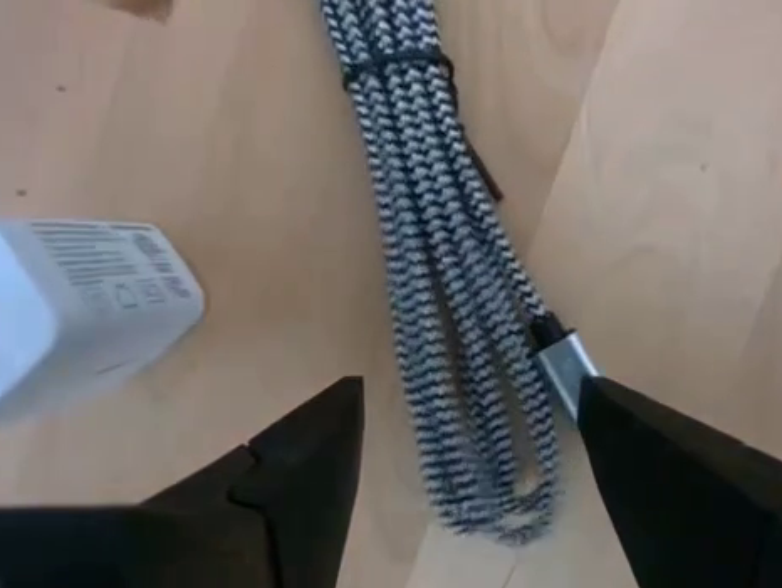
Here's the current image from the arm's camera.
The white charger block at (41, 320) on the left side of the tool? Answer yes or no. Yes.
